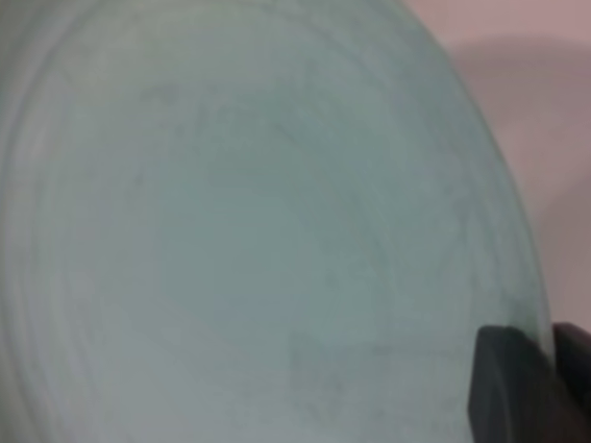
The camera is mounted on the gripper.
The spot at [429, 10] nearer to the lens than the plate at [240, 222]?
no

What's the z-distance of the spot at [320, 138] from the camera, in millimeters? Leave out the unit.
162

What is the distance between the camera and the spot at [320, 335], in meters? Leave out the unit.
0.167

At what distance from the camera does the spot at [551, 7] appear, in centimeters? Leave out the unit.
25.0

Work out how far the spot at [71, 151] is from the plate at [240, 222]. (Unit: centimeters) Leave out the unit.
7.0

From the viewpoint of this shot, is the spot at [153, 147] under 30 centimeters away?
yes

